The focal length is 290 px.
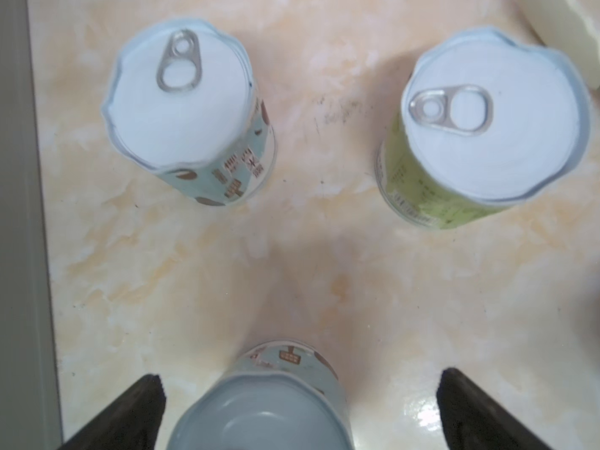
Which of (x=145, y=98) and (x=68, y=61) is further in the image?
(x=68, y=61)

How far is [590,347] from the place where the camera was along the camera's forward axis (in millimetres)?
156

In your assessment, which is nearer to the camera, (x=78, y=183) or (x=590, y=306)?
(x=590, y=306)

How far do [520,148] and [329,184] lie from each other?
98mm

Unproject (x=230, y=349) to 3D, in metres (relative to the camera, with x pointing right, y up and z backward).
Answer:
(-0.042, -0.070, -0.172)

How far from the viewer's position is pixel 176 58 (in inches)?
5.44

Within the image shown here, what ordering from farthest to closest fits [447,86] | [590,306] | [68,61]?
[68,61] > [590,306] > [447,86]

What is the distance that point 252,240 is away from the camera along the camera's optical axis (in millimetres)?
182

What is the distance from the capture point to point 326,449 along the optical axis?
10.5cm

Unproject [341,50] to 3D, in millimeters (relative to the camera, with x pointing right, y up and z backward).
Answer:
(29, 115, -199)

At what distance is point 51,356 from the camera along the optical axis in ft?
0.583

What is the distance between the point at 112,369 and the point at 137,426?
0.400 feet

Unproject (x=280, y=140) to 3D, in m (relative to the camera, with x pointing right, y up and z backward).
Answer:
(-0.013, 0.053, -0.191)

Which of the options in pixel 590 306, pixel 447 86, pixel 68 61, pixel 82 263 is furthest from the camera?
pixel 68 61

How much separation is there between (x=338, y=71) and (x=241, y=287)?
150 mm

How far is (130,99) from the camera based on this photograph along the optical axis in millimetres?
137

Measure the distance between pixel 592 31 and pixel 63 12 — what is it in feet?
1.185

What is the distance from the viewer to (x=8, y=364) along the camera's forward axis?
0.155 m

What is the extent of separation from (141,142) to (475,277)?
0.627 feet

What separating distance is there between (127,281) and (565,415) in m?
0.261

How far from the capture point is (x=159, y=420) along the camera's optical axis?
3.70 inches

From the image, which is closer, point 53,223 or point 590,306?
point 590,306

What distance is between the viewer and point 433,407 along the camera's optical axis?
15.7 centimetres
